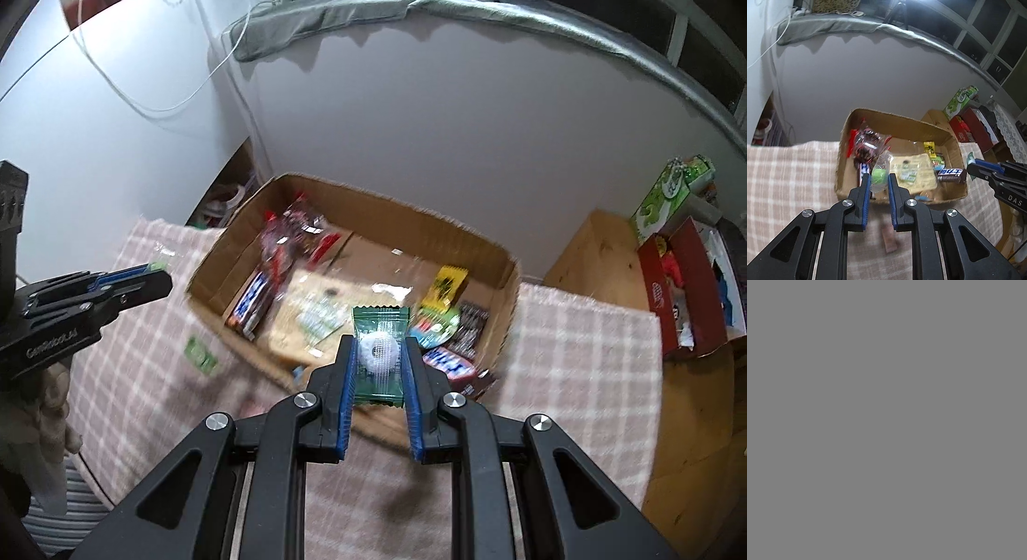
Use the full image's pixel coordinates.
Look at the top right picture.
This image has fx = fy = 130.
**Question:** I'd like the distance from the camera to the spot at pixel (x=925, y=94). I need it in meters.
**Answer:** About 0.767 meters.

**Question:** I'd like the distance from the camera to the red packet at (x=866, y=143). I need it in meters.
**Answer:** About 0.229 meters.

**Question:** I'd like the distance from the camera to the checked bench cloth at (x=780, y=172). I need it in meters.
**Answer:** About 0.188 meters.

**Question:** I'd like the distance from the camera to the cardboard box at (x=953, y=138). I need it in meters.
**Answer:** About 0.309 meters.

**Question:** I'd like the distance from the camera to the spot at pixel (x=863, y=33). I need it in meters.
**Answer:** About 0.389 meters.

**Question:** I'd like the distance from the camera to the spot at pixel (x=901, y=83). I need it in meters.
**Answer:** About 0.656 meters.

